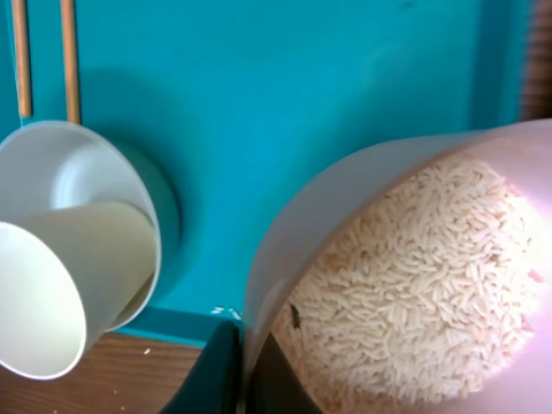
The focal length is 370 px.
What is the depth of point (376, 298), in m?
0.126
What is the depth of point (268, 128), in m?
0.206
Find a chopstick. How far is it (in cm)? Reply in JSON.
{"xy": [75, 93], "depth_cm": 23.5}
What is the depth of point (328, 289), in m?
0.123
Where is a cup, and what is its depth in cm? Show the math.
Pixel: (52, 269)
Edge pixels: (45, 213), (72, 368)
Size in pixels = √((72 - 45)² + (368 - 213)²) = 157 px
True size ≈ 7.1 cm
Depth = focal length · true size / size in pixels = 370 · 7.1 / 157 = 16.7 cm
